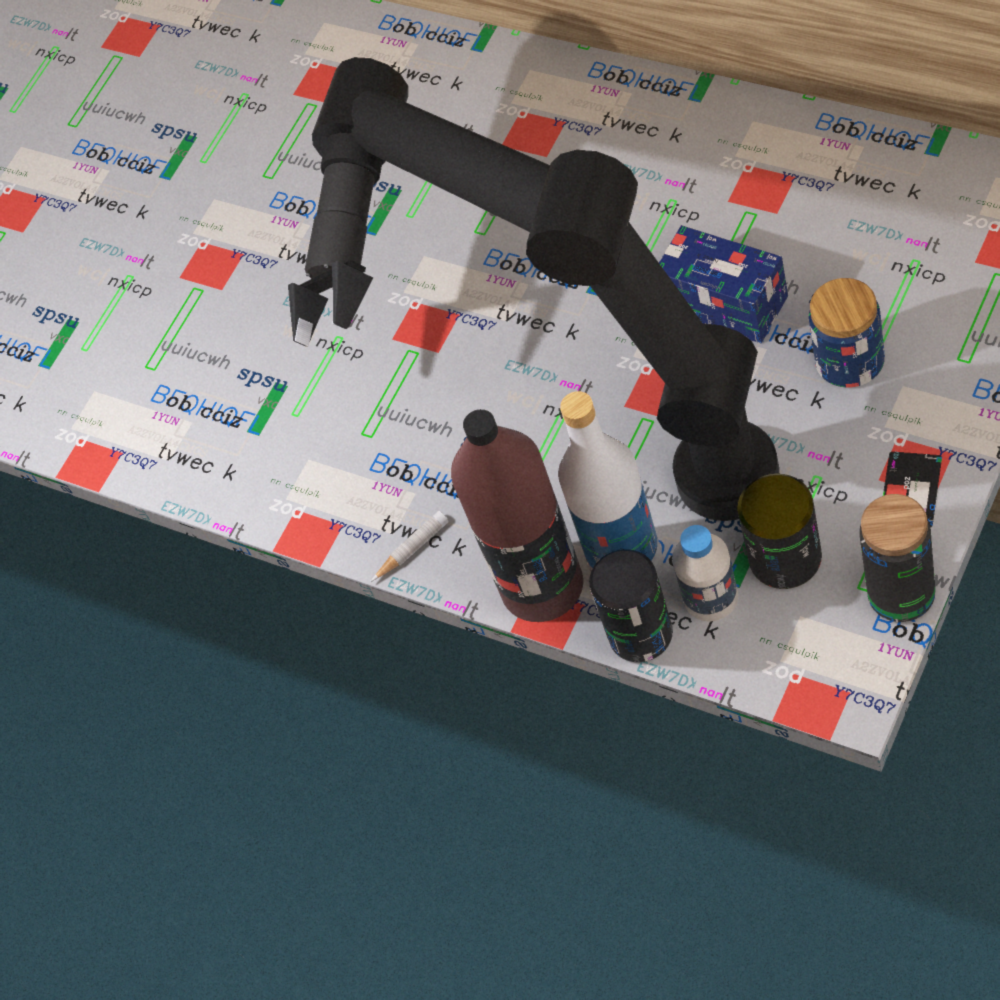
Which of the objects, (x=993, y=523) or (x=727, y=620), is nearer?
(x=727, y=620)

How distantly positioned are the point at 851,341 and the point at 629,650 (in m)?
0.392

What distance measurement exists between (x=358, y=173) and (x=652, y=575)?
1.760ft

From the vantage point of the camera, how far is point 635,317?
6.732 feet

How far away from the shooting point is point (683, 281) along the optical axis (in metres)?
2.377

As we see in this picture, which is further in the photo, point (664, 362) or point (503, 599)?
point (503, 599)

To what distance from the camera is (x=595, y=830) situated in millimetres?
3094

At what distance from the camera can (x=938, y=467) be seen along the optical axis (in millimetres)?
2282

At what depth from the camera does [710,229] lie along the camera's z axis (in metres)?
2.497

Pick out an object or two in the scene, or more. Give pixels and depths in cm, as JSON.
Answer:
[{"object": "box", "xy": [727, 281], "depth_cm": 236.5}, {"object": "can", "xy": [631, 605], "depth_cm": 213.6}]

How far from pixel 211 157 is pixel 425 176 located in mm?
586

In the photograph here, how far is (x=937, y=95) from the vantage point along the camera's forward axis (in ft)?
8.092

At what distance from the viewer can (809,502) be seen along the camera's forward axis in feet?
7.105

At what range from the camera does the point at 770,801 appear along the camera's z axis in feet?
10.050

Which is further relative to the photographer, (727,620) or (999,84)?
(999,84)

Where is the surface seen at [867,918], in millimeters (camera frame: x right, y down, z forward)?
(486, 554, 2951)

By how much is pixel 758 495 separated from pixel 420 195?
2.141ft

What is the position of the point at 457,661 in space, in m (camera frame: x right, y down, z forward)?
(-0.062, 0.237, 3.275)
